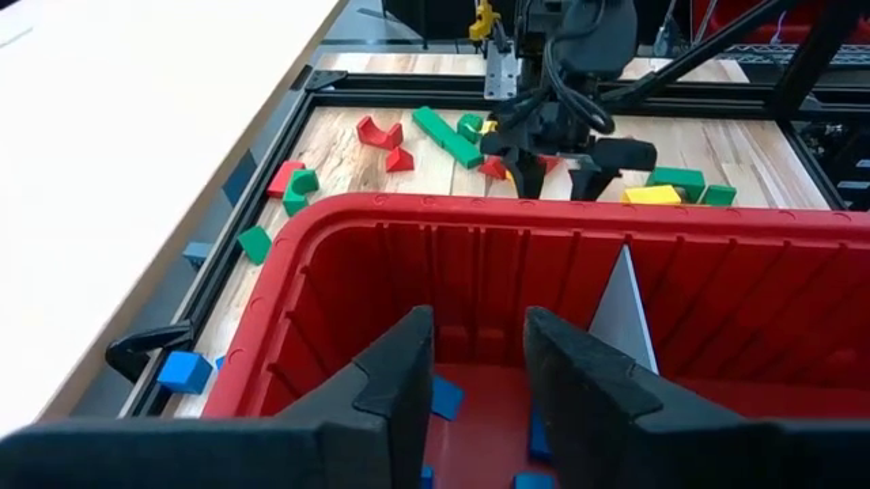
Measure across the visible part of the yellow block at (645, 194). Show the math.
Real size ≈ 6.4 cm
Endpoints: (623, 194), (679, 194)
Size in pixels = 679 − 623 = 56 px
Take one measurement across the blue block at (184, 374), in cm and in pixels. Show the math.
Real size ≈ 3.7 cm
Endpoints: (176, 391), (195, 353)
Size in pixels = √((195 − 176)² + (391 − 353)²) = 42 px
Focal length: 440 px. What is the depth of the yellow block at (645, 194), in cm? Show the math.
Distance from the camera = focal length × real size / size in pixels = 440 × 6.4 / 56 = 50.3 cm
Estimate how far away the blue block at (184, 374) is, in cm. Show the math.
Distance from the camera = focal length × real size / size in pixels = 440 × 3.7 / 42 = 38.8 cm
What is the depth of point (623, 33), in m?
0.35
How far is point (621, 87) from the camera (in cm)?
69.8
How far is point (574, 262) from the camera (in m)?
0.30
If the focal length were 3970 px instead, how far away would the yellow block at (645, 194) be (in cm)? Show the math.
Distance from the camera = focal length × real size / size in pixels = 3970 × 6.4 / 56 = 453.7 cm
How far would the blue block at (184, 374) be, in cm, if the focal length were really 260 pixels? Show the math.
Distance from the camera = focal length × real size / size in pixels = 260 × 3.7 / 42 = 22.9 cm
